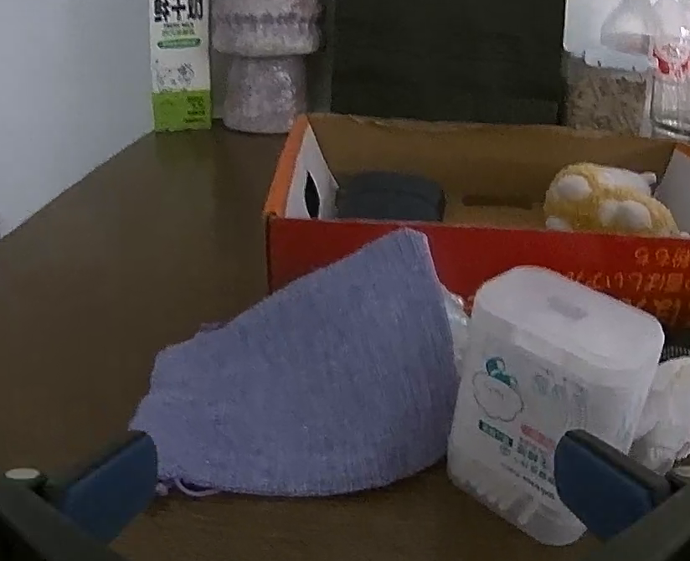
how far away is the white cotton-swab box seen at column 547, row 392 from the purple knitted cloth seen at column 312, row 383 My estimate is 4.1 in.
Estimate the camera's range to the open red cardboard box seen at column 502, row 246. Looks like 11.2 in.
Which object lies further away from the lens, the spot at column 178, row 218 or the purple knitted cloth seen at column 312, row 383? That would be the spot at column 178, row 218.
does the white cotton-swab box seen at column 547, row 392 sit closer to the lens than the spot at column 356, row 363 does Yes
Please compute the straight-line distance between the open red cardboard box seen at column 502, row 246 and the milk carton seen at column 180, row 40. Approximately 21.6 in.
